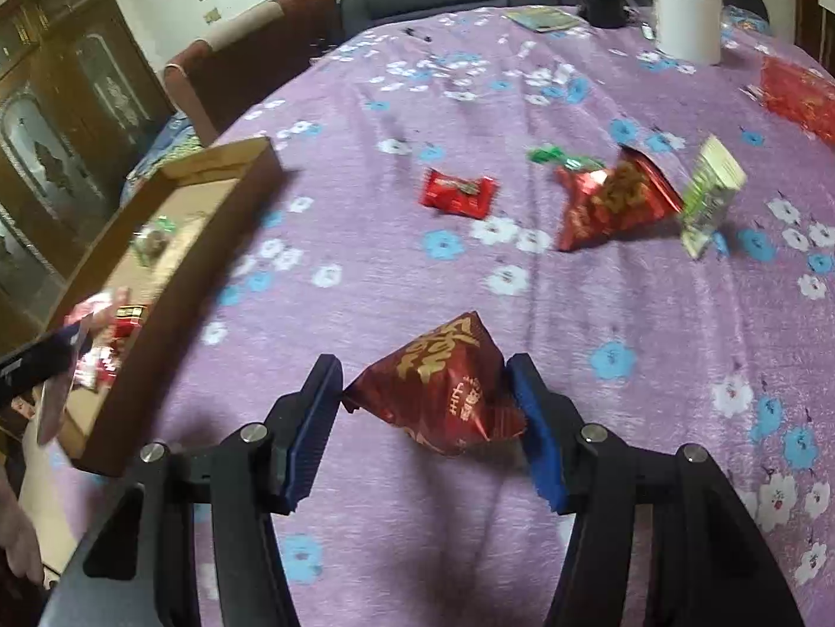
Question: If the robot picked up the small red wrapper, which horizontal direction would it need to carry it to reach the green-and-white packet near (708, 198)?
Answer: right

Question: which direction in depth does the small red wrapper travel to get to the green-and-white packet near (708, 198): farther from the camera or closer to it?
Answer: closer

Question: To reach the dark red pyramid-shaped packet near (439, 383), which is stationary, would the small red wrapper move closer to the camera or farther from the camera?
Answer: closer

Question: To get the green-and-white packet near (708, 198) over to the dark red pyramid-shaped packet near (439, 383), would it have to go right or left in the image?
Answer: left

